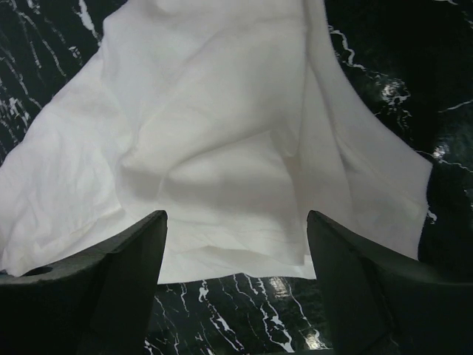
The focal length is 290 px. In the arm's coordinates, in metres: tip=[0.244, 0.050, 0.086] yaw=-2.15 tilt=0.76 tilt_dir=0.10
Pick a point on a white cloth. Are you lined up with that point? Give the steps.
White cloth: pixel (214, 112)
Going straight down, the gripper lands at: (277, 189)
Offset right in the image: about -0.056 m
Offset up in the image: about 0.046 m
Image right, in the arm's axes = (cos(yaw), sin(yaw)) = (cos(-2.15), sin(-2.15)) = (-0.547, -0.837)
Image up, in the arm's axes = (-sin(yaw), cos(yaw)) = (0.837, -0.547)
Move = offset right * image right + offset up * image up = -0.056 * (-0.547, -0.837) + 0.046 * (0.837, -0.547) = (0.069, 0.022) m
Goal = tip + move = (0.244, 0.050) + (0.069, 0.022) = (0.313, 0.072) m
Distance to move = sqrt(0.069^2 + 0.022^2) = 0.072 m
Lined up (within 0.02 m)? 0.072 >= 0.02, so no
